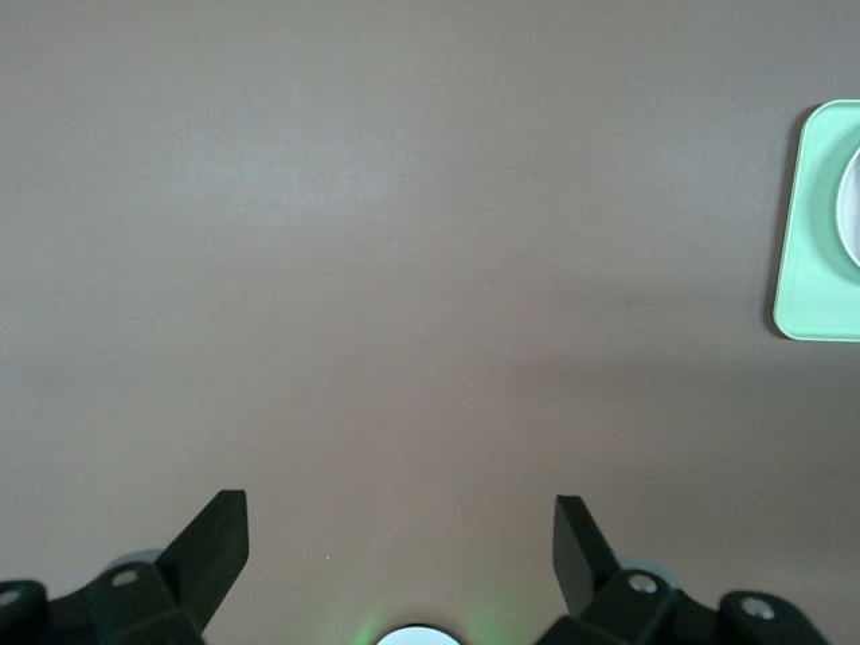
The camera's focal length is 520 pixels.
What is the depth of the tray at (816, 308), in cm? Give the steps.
Real size ≈ 25.9 cm
Edges: (817, 109), (817, 339)
Size in the image = 339 − 109 = 230 px
Distance from the camera = focal length × real size ÷ size in the image = 520 × 25.9 ÷ 230 = 58.6 cm
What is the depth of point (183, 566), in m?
0.12
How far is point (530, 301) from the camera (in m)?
0.63
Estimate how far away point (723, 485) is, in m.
0.66
